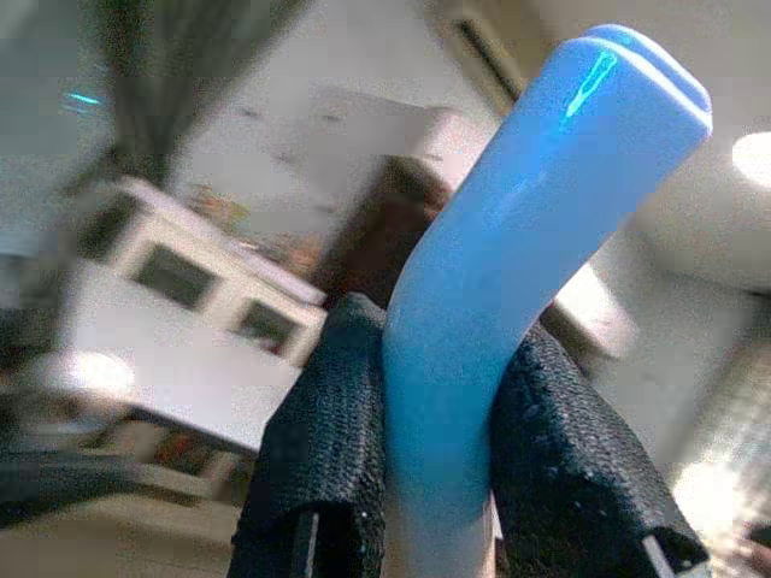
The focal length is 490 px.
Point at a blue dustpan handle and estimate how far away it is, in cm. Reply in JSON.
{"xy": [611, 114], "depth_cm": 6.5}
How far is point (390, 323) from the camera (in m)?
0.079
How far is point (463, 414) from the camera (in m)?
0.073
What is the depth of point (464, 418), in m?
0.074
